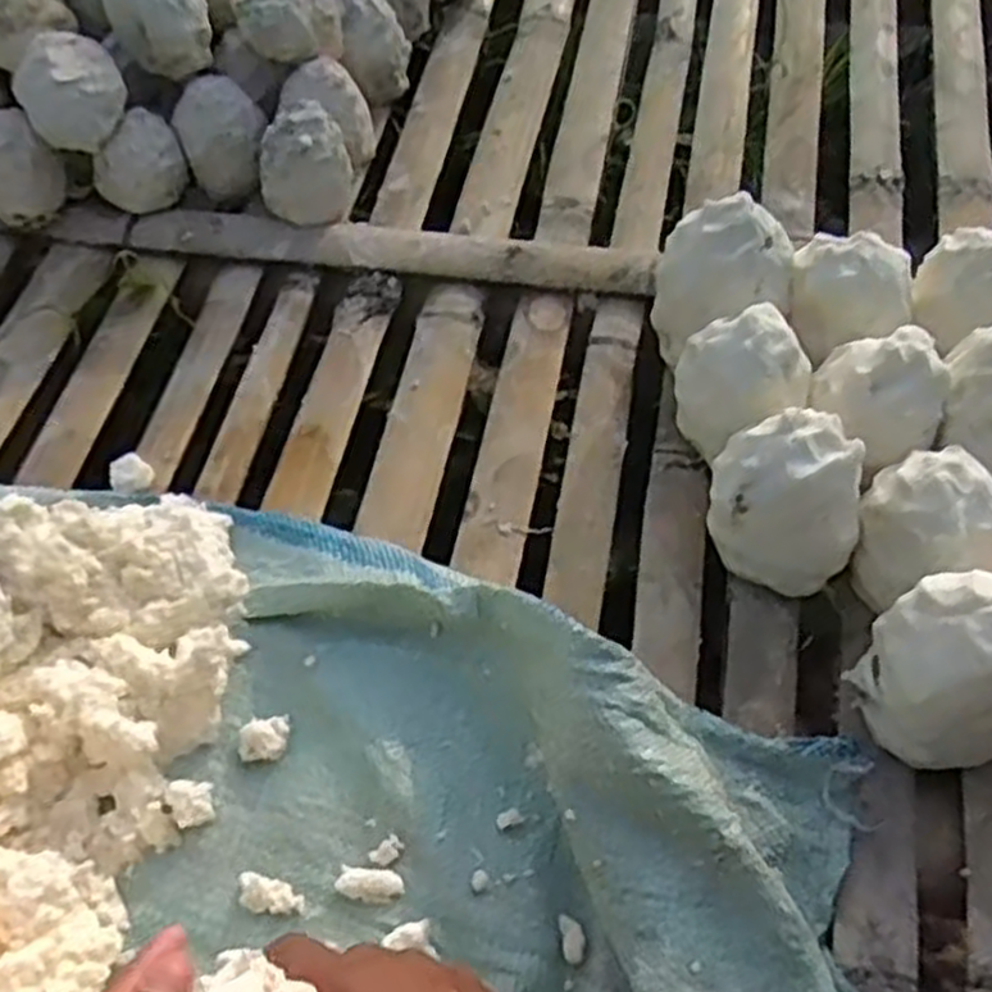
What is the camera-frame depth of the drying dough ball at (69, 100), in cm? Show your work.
Edges: (69, 31), (69, 151)
Physical span across the view ~ 8.5 cm
Apparent span = 151 - 31 = 120 px
Focal length ~ 1000 px
Depth = focal length * physical span / apparent span = 1000 * 8.5 / 120 = 70.8 cm
